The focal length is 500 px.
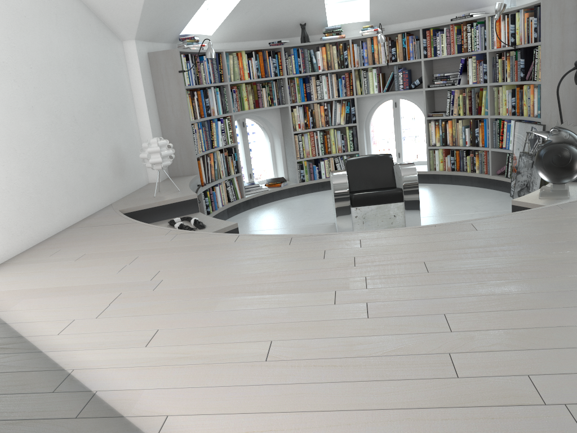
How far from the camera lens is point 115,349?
184cm

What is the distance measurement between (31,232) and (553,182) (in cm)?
370

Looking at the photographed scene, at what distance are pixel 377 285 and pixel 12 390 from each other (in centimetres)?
140

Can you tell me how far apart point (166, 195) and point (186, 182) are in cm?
58

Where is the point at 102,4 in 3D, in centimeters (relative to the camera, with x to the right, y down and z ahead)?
(-164, -174, 441)

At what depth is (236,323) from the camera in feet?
6.31

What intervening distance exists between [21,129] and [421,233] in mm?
2712

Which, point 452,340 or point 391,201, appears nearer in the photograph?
point 452,340

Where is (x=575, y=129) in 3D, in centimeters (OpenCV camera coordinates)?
(202, -50, 352)

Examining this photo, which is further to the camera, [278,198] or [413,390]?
[278,198]

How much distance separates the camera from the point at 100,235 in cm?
348

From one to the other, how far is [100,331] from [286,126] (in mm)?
5308

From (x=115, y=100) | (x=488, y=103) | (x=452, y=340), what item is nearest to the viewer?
(x=452, y=340)

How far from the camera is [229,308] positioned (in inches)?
81.4

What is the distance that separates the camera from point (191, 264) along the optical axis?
2.66 meters

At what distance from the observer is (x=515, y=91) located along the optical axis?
18.3 feet

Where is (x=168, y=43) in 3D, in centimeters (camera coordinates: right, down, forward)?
(-139, -183, 578)

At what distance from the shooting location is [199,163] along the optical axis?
5.77 m

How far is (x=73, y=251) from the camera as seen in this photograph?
125 inches

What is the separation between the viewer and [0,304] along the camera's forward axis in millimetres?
2426

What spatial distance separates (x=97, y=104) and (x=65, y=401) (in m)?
3.41

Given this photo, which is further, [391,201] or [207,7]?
[207,7]

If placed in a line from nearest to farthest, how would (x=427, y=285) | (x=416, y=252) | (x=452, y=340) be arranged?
(x=452, y=340)
(x=427, y=285)
(x=416, y=252)
